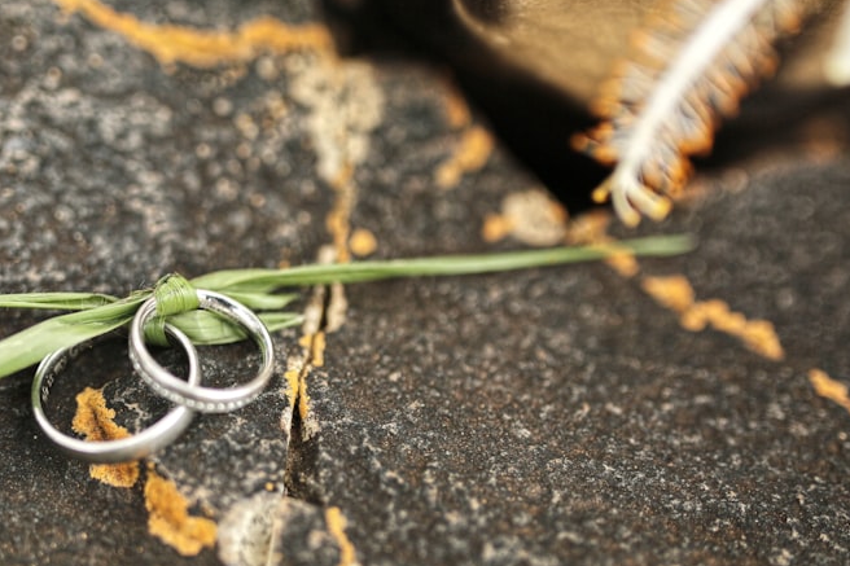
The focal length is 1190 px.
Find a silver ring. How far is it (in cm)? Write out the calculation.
Pixel: (112, 446)
Edges: (31, 407), (192, 413)
Size in the image = sqrt((192 - 31)^2 + (413 - 407)^2) = 161 px
Actual size: about 2.1 cm
Depth = focal length * actual size / size in the image = 1190 * 2.1 / 161 = 15.5 cm
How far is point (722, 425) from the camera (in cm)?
17.9
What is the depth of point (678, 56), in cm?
18.5
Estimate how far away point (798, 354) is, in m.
0.198
